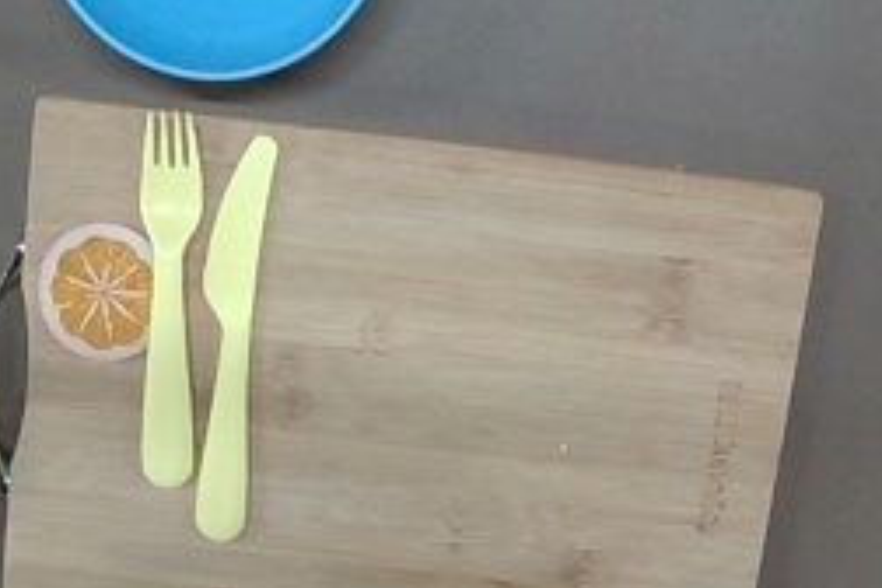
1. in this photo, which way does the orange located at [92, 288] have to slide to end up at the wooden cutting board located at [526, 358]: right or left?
right
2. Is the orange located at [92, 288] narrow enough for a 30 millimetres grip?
no
